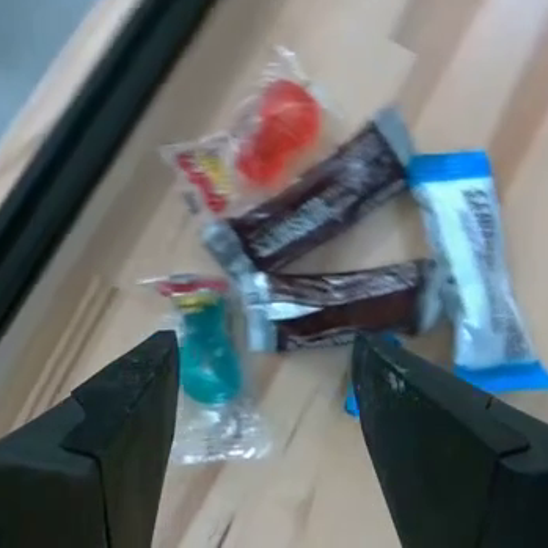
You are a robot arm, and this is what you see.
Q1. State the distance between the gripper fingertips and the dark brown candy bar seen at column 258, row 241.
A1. Around 8.1cm

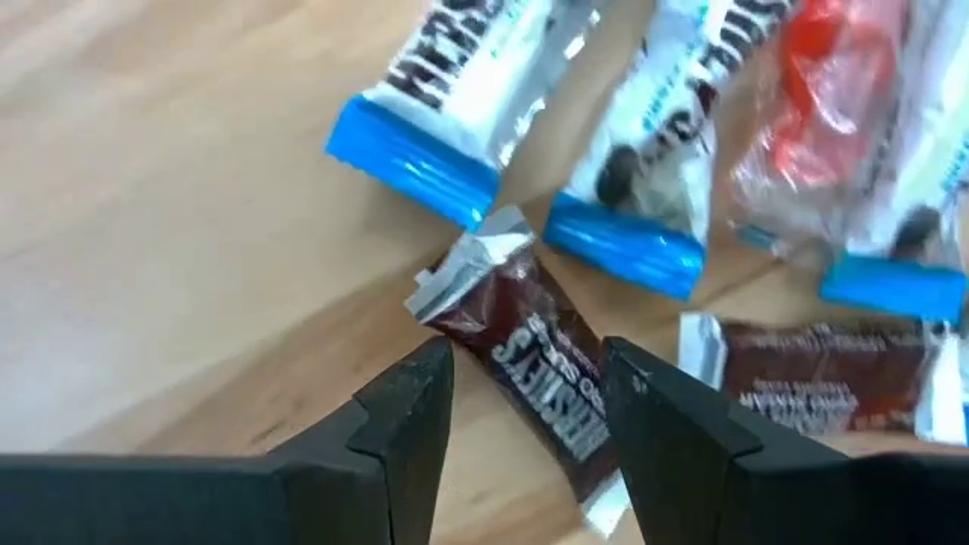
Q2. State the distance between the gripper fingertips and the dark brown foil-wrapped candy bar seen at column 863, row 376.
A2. Around 8.2cm

